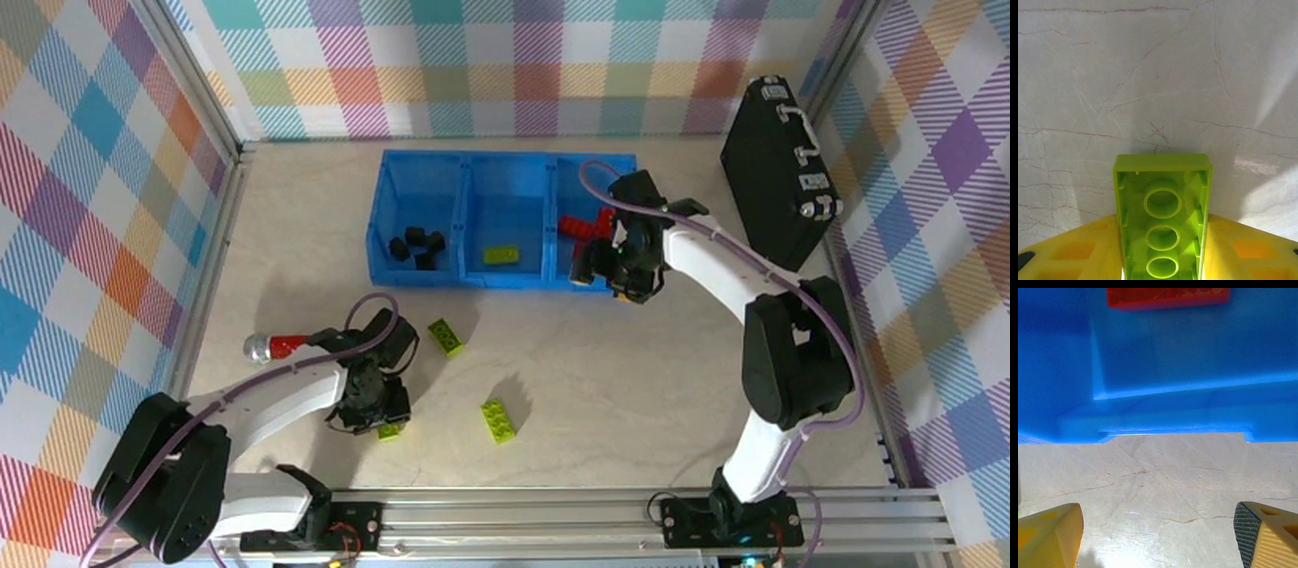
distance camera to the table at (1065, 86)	74 mm
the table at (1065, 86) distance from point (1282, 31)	70 mm
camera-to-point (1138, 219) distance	84 mm
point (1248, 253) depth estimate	70 mm
